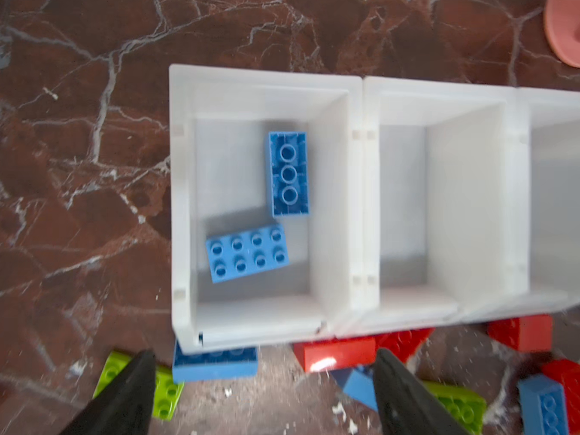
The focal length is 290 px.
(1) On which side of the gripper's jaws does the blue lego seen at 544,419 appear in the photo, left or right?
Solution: right
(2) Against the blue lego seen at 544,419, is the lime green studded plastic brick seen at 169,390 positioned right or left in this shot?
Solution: left
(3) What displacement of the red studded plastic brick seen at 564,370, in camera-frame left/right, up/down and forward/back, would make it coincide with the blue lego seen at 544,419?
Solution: left 2.5 cm, down 4.4 cm and back 0.5 cm
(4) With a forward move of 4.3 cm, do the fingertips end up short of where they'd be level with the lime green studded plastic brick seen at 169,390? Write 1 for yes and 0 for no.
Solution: 1
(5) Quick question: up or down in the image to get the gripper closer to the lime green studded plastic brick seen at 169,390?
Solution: down
